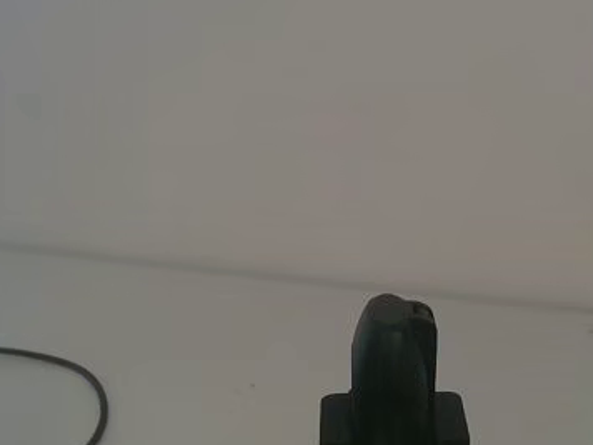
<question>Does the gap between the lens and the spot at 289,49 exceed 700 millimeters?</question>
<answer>No.</answer>
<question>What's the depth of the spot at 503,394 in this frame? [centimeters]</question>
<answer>Approx. 37.9 centimeters.</answer>
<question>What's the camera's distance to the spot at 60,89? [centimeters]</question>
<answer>Approx. 56.8 centimeters.</answer>
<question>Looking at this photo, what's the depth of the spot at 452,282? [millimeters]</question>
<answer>Approx. 534 millimeters.</answer>
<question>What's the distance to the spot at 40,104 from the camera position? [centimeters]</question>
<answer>Approx. 57.8 centimeters.</answer>
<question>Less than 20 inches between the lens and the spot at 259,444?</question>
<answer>Yes.</answer>
